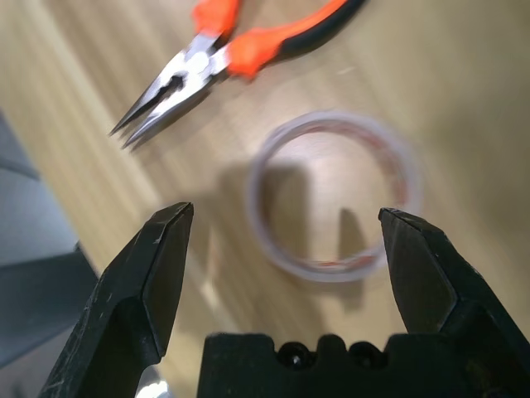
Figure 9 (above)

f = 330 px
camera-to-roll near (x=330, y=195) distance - 0.185 m
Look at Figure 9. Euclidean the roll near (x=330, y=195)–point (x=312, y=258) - 0.037 m
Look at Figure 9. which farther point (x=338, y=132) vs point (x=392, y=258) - point (x=338, y=132)
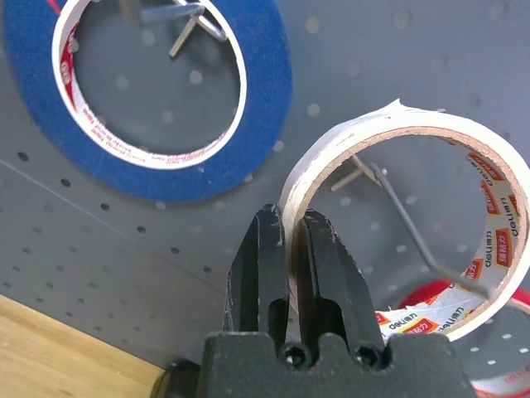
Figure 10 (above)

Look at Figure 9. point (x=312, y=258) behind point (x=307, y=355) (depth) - 0.123 m
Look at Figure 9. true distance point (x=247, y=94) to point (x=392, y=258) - 0.117 m
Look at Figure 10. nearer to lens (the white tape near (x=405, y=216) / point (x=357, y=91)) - point (x=357, y=91)
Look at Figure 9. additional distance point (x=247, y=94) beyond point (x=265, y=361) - 0.125 m
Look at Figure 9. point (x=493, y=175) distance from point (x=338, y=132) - 0.090 m
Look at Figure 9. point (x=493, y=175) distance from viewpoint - 0.182 m
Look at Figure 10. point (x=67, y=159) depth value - 0.184 m
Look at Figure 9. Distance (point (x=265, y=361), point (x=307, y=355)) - 0.009 m
